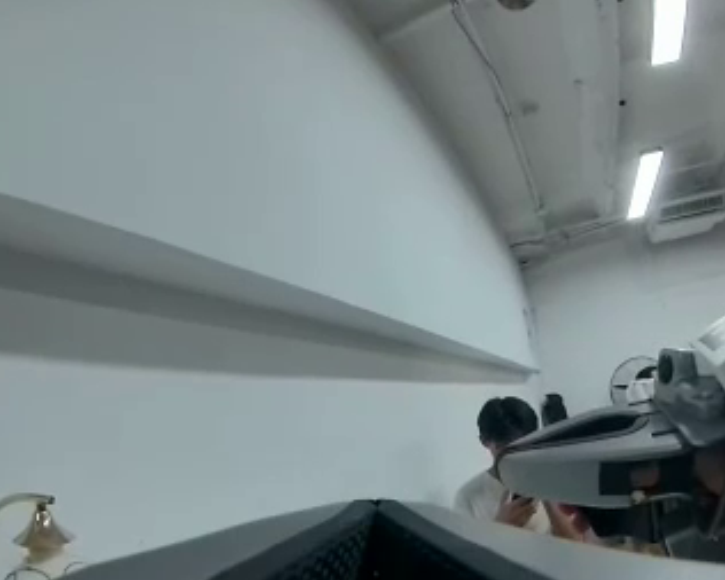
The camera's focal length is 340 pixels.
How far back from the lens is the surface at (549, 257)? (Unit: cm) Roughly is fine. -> From the viewpoint of this photo, the surface at (549, 257) is 467 cm away.
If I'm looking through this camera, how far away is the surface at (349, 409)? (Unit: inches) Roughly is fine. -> The depth of the surface at (349, 409) is 38 in.
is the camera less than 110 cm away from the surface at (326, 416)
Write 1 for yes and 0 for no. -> 1
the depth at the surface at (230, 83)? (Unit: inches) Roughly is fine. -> From where the picture was taken, the surface at (230, 83) is about 25 in away.
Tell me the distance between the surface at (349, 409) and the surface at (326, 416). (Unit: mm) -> The segment joining the surface at (349, 409) and the surface at (326, 416) has a length of 106 mm.
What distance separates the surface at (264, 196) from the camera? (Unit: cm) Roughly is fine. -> The depth of the surface at (264, 196) is 65 cm.
